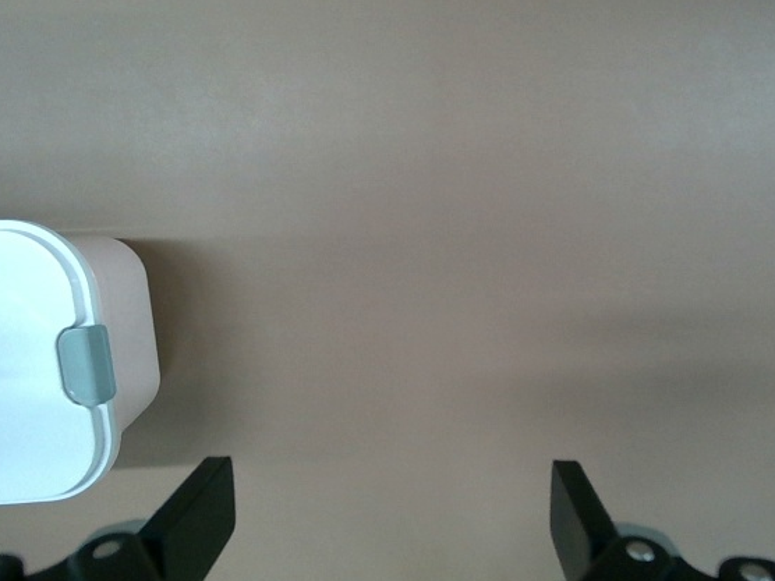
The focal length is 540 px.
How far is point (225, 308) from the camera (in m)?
0.584
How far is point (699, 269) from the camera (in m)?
0.583
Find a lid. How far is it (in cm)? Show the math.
Pixel: (50, 432)
Edges: (52, 231), (52, 499)
Size in the image = 499 − 231 = 268 px
True size ≈ 22.5 cm
Depth = focal length × true size / size in the image = 540 × 22.5 / 268 = 45.3 cm
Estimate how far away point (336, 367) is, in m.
0.597
